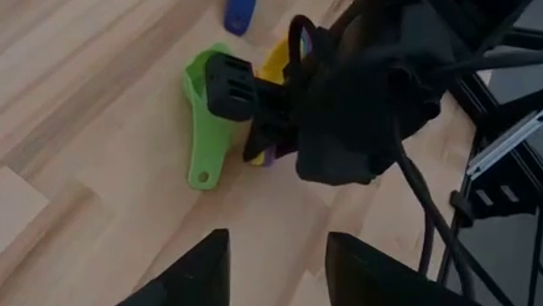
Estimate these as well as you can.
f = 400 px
As far as I can tell, the spot at pixel (278,181) is 43 centimeters from the camera.
Seen from the camera, the spot at pixel (452,114) lies at a depth of 68 centimeters.
Relative to the spot at pixel (364,150), the spot at pixel (496,240) is further back by 225 centimeters.
Between the spot at pixel (452,114) and the spot at pixel (278,181), the distance is 40 centimeters.
The spot at pixel (389,206) is at a depth of 52 centimeters.
